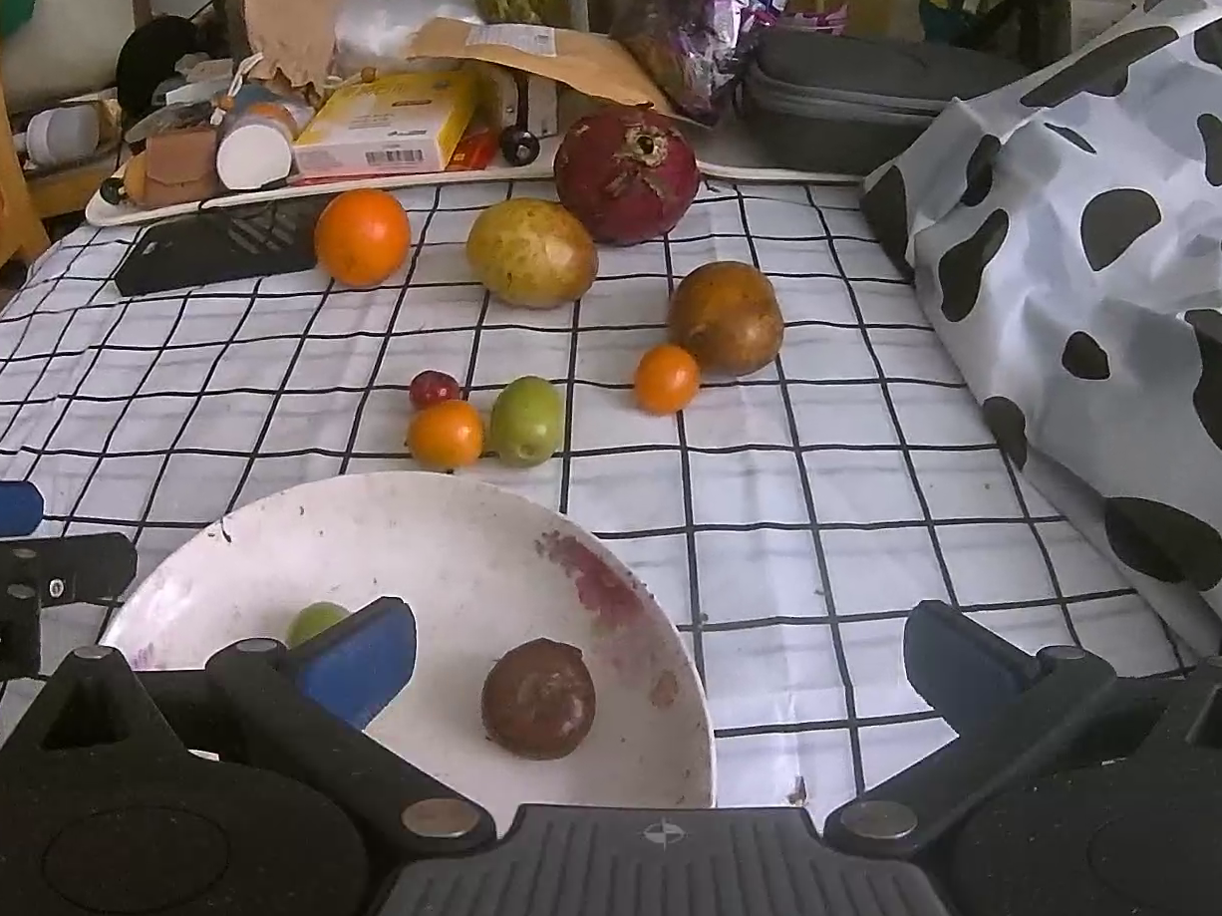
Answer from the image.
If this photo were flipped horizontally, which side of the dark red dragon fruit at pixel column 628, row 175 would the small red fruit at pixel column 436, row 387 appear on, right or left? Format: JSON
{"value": "right"}
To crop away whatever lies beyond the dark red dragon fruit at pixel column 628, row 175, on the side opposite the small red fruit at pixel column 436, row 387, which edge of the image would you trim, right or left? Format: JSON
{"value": "right"}
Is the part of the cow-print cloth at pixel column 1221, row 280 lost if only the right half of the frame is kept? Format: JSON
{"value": "no"}
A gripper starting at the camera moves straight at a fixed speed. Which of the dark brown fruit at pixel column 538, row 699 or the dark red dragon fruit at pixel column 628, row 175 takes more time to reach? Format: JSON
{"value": "the dark red dragon fruit"}
